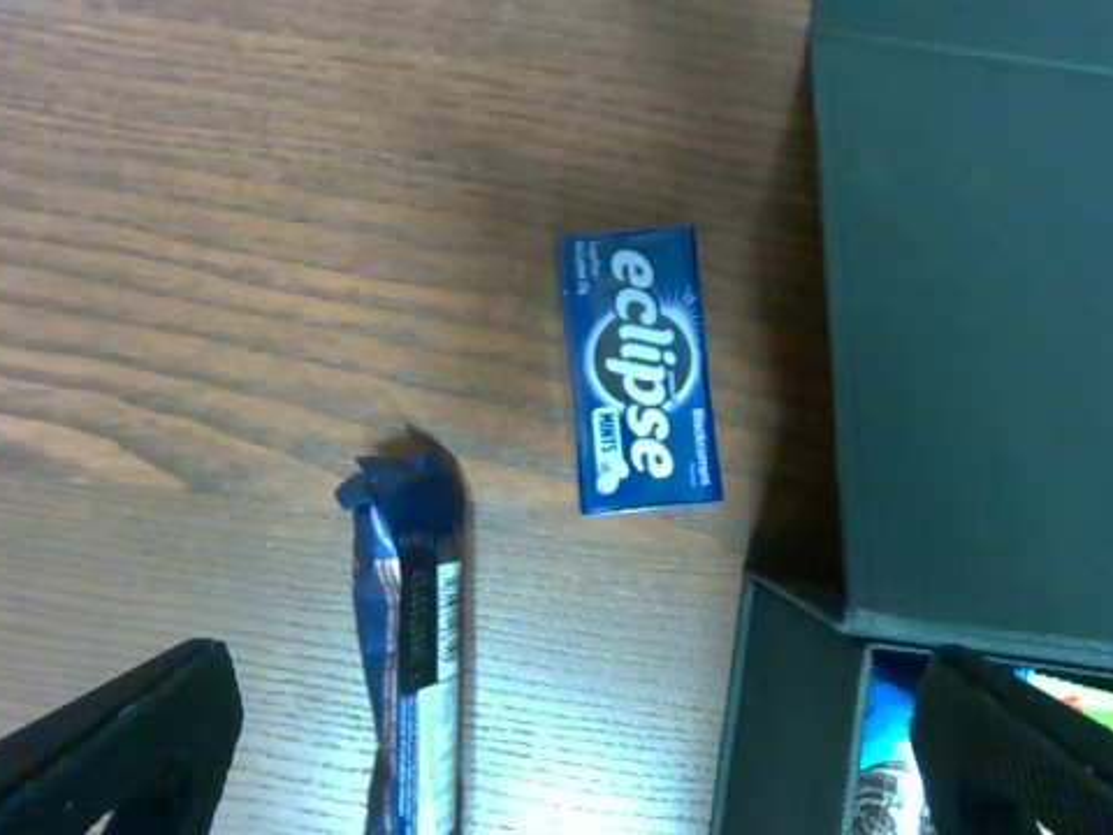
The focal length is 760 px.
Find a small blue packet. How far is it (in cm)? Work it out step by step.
Pixel: (627, 270)
Edge pixels: (623, 232), (652, 507)
Size in the image = √((652 − 623)² + (507 − 232)²) = 277 px
Real size ≈ 7.5 cm
Depth = focal length × real size ÷ size in the image = 760 × 7.5 ÷ 277 = 20.6 cm
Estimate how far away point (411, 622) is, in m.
0.192
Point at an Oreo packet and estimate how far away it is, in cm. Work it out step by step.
Pixel: (402, 497)
Edge pixels: (360, 643), (460, 643)
Size in the image = 460 − 360 = 100 px
Real size ≈ 2.6 cm
Depth = focal length × real size ÷ size in the image = 760 × 2.6 ÷ 100 = 19.8 cm
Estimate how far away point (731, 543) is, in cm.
22.5
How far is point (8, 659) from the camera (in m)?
0.220
